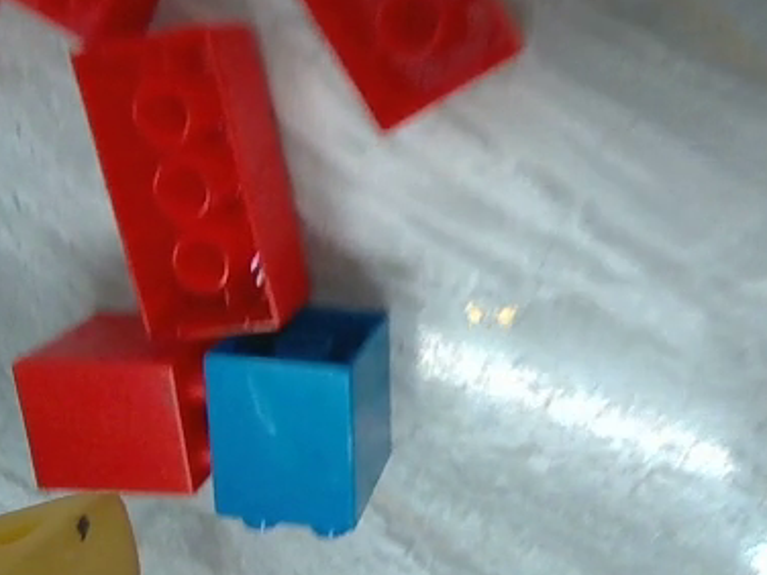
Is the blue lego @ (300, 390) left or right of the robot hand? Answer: The blue lego @ (300, 390)? left.
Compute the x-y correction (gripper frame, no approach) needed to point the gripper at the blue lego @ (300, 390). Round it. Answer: Move 4 cm to the left and 3 cm down.
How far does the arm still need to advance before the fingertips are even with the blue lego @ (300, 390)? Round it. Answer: About 6 cm along the axis.
